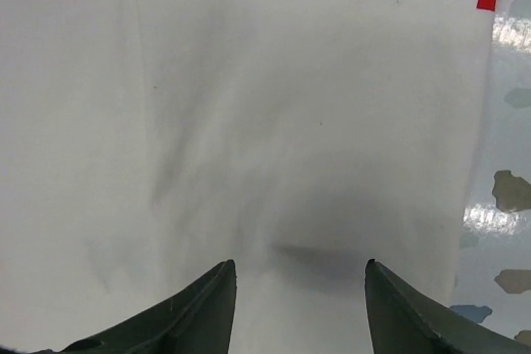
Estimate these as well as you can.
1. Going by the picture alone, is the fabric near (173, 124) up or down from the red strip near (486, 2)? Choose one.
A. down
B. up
A.
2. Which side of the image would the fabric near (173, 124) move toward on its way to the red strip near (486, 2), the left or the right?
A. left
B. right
B.
